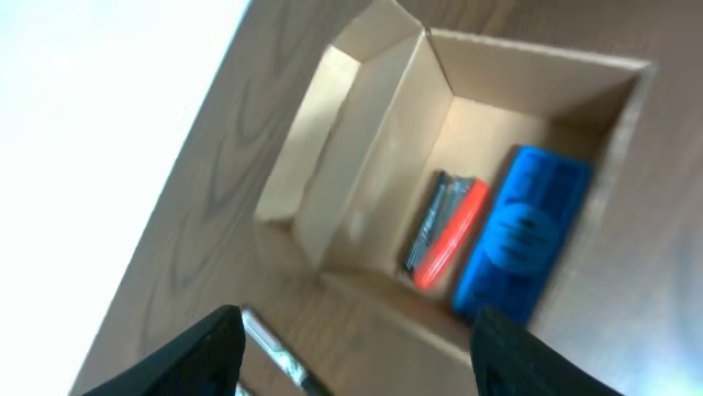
Question: Find the left/right offset of the container seen at (363,143) relative to the tips of the gripper. Report lengths in m.
Answer: Right by 0.007 metres.

Question: Tell me the distance from the viewpoint to the blue case seen at (522,238).
[1] 0.165 metres
[2] 0.419 metres
[3] 0.668 metres
[4] 0.263 metres
Answer: 4

Question: How far is the blue case seen at (522,238) displaced sideways from the gripper fingers?
[1] left by 0.125 metres
[2] right by 0.125 metres
Answer: 2

